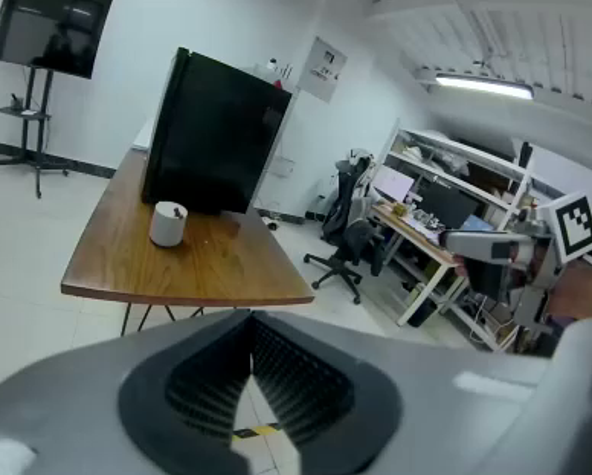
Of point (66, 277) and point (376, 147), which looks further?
point (376, 147)

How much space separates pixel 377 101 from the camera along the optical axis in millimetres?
2885

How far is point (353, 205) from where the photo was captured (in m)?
1.886

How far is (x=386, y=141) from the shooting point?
336.6cm

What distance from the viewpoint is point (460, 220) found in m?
2.330

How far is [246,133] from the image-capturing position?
0.664m

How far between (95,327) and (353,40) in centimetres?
340.4

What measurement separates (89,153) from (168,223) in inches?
86.52

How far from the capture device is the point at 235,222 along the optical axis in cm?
81.5

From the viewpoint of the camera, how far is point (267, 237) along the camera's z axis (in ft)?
2.710

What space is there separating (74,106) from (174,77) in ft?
6.683

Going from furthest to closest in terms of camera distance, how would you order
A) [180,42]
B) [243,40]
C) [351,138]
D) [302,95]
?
[351,138], [302,95], [243,40], [180,42]

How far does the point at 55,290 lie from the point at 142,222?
0.911 meters

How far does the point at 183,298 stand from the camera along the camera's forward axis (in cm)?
43.3

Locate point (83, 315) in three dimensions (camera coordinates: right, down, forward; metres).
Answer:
(-0.999, 0.432, 0.823)

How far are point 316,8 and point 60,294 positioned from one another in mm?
3376

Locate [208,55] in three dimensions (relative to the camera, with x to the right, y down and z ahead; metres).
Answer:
(-0.775, -1.726, 1.662)

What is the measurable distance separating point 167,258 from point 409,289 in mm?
2907

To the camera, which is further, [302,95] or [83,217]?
[302,95]

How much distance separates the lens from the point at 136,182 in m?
0.702

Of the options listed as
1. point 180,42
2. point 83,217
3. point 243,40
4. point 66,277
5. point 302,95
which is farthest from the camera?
point 302,95

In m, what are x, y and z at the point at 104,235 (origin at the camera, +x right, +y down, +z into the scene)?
(-0.447, 0.012, 0.431)

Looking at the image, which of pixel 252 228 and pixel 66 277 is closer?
pixel 66 277
